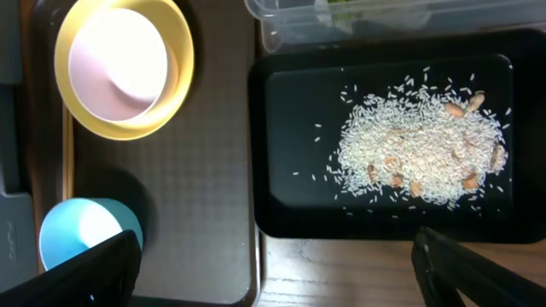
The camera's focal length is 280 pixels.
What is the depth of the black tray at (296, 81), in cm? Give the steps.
Real size ~ 19.5 cm
Edges: (397, 43), (397, 239)
Size in pixels = 239 - 43 = 196 px
Depth = focal length * real size / size in pixels = 280 * 19.5 / 196 = 27.9 cm
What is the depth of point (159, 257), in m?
0.354
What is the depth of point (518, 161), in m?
0.271
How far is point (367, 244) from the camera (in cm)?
30.6
